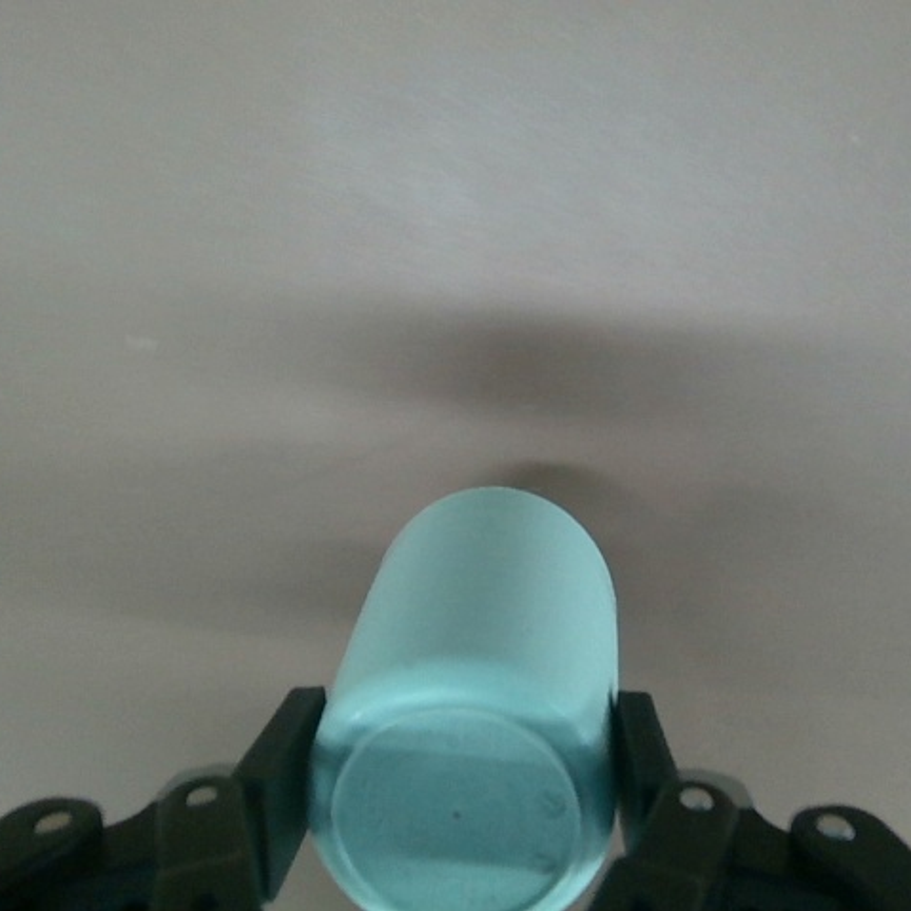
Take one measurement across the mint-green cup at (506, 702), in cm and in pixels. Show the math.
Actual size ≈ 5.2 cm
Edges: (330, 697), (612, 705)
Size in the image = sqrt((612 - 330)^2 + (705 - 697)^2) = 282 px
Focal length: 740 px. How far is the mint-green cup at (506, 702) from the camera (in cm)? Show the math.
Distance from the camera = focal length * actual size / size in the image = 740 * 5.2 / 282 = 13.6 cm
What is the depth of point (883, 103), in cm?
23.7
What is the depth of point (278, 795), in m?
0.125
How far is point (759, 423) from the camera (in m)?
0.265
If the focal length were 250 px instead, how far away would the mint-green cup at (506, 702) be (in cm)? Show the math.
Distance from the camera = focal length * actual size / size in the image = 250 * 5.2 / 282 = 4.6 cm
